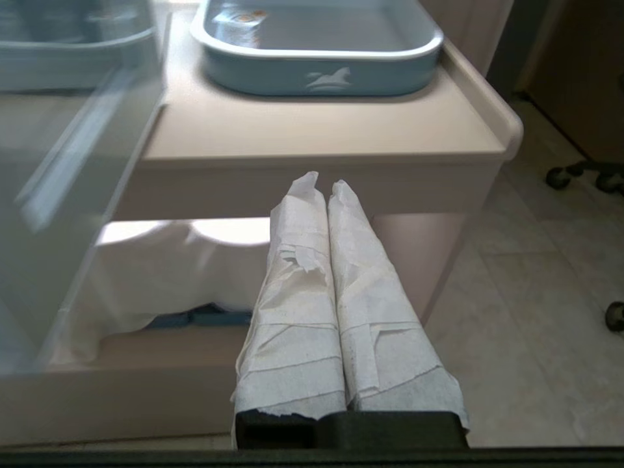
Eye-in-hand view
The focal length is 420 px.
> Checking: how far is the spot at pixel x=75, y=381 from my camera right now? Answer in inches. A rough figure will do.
32
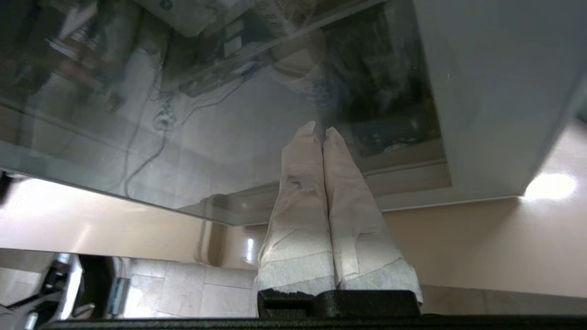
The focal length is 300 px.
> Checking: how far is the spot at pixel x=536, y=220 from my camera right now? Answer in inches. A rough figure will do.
12
